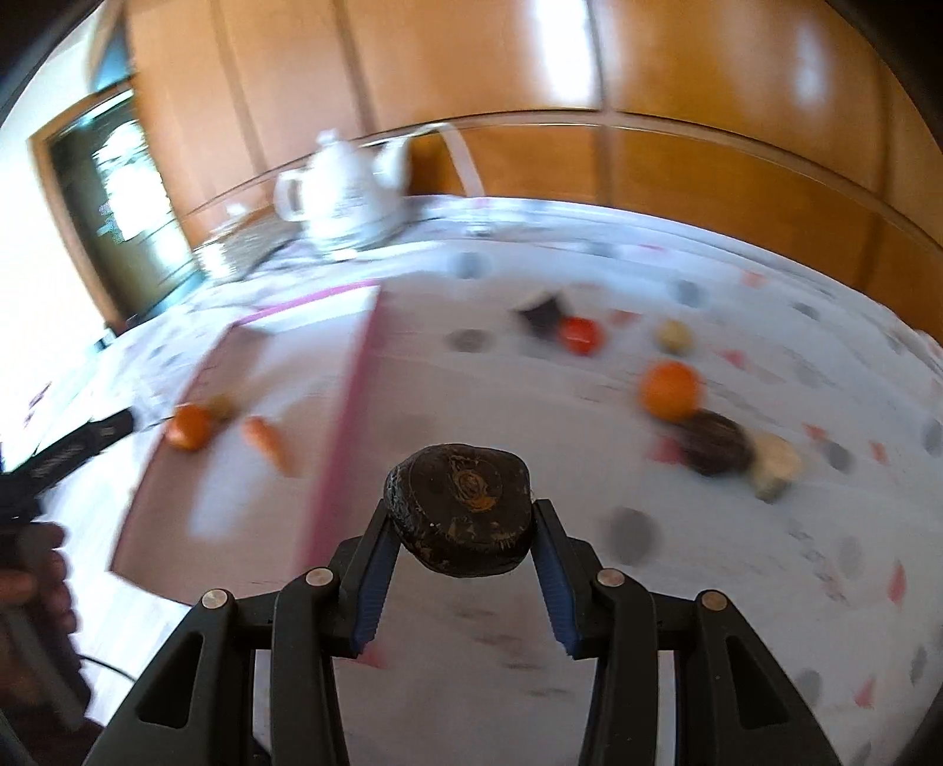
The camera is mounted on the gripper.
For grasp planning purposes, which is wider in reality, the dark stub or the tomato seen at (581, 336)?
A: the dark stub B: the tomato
A
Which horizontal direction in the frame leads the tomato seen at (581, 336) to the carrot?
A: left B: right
A
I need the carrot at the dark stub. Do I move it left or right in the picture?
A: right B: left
A
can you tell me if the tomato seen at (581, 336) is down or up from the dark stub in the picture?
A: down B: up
B
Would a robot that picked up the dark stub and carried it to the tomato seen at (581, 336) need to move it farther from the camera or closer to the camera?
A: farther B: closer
A
